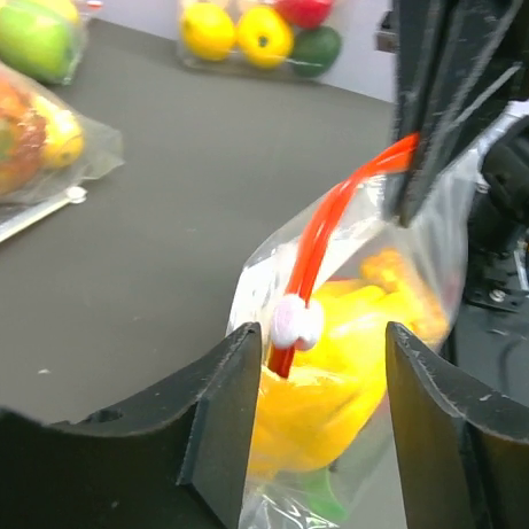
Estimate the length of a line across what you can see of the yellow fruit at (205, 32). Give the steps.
Real size ≈ 6.9 cm
Endpoints: (181, 32), (234, 32)
Size in pixels = 234 - 181 = 53 px
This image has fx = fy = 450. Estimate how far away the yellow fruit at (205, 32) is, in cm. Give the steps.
Distance = focal length * real size / size in pixels = 450 * 6.9 / 53 = 58.6 cm
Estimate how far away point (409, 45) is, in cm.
15.7
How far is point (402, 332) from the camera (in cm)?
13.3
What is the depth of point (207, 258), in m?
0.435
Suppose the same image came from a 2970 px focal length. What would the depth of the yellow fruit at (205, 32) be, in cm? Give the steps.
Distance = focal length * real size / size in pixels = 2970 * 6.9 / 53 = 386.7 cm
